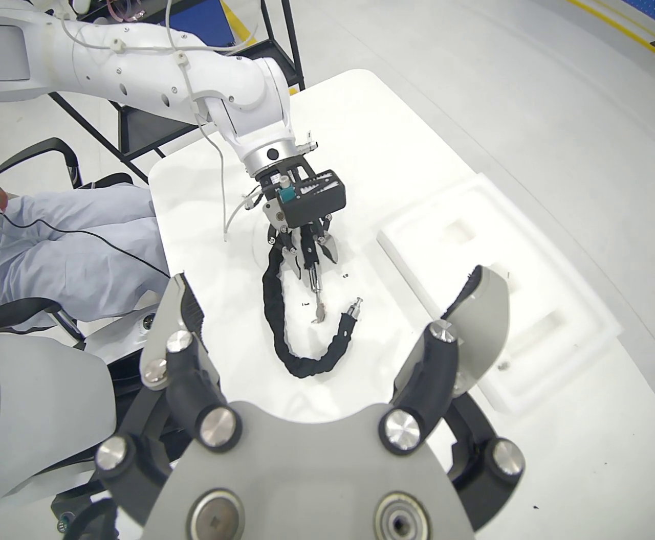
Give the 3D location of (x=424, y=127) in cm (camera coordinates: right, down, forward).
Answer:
(22.3, -28.4, 50.8)

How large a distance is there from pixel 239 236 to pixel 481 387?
0.464m

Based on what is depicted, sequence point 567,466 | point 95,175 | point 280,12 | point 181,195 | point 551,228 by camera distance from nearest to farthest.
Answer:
point 567,466, point 181,195, point 551,228, point 95,175, point 280,12

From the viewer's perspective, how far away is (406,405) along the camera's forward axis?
66mm

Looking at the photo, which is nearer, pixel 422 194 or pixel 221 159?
pixel 422 194

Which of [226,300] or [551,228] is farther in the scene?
[551,228]

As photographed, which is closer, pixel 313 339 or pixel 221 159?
pixel 313 339

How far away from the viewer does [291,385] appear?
370 mm

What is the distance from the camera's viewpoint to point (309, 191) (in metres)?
0.262

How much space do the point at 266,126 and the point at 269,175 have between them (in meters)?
0.060

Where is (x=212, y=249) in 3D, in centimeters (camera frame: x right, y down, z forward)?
(-20.8, -2.3, 47.3)

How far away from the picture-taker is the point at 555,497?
0.896ft

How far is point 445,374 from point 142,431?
0.300ft

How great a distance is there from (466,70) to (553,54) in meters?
0.641

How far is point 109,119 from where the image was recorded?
5.779 ft

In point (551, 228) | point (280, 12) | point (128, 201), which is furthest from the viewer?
point (280, 12)

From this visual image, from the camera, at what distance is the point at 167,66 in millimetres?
250

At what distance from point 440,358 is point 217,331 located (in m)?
0.411

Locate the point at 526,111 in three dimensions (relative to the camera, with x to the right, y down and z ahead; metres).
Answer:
(1.104, -0.799, 1.213)

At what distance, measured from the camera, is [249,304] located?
0.425m

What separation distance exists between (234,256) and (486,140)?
4.478ft

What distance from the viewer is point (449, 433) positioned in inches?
12.68

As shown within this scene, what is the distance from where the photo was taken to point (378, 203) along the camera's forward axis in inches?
18.11
